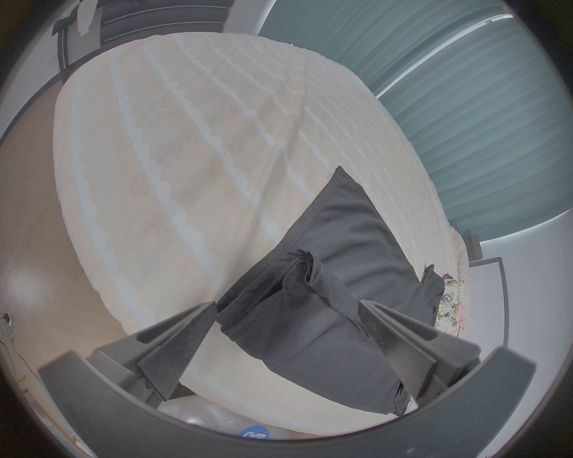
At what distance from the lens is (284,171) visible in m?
0.194

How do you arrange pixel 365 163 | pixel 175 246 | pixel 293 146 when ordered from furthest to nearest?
1. pixel 365 163
2. pixel 293 146
3. pixel 175 246

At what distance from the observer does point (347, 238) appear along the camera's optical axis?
21.2cm

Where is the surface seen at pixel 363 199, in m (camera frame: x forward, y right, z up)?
(0.255, 0.138, 0.052)

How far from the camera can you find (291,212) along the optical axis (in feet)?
0.608

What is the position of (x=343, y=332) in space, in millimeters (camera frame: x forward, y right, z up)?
(168, 74, -130)

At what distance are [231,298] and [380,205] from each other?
32.1cm

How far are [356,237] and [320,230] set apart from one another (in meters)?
0.069

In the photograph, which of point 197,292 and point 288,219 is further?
point 288,219

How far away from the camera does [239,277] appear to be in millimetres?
139

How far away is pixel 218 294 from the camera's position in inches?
4.94

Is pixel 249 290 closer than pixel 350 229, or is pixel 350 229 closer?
pixel 249 290

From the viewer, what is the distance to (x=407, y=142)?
0.742m

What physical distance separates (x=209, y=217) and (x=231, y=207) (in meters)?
0.025

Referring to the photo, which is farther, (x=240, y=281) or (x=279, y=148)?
(x=279, y=148)

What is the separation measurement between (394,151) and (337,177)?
1.582 ft

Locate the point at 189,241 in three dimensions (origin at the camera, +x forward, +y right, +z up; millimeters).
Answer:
(126, -86, -11)

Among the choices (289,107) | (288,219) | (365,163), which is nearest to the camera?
(288,219)

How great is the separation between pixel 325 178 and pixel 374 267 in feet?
0.544

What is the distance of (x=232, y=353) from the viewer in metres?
0.115

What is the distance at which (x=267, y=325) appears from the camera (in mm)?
131

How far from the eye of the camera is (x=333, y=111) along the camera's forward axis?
323 mm

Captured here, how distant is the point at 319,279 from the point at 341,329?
7.5 centimetres
